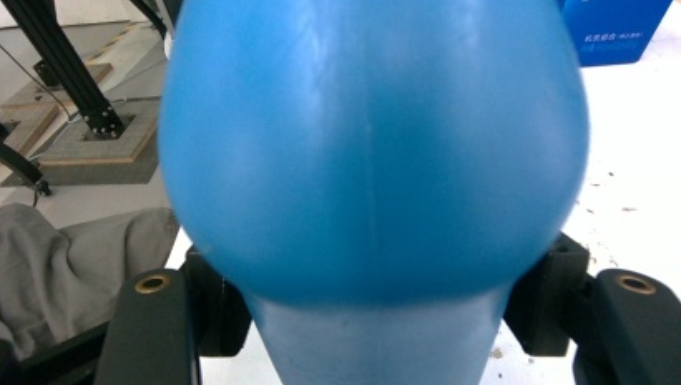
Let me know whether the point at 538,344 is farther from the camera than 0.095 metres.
No

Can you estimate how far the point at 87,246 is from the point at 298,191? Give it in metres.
0.384 metres

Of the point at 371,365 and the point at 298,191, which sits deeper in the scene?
The point at 371,365

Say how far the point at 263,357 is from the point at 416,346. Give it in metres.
0.140 metres

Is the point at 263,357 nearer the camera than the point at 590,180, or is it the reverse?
The point at 263,357

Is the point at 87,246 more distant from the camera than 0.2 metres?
Yes

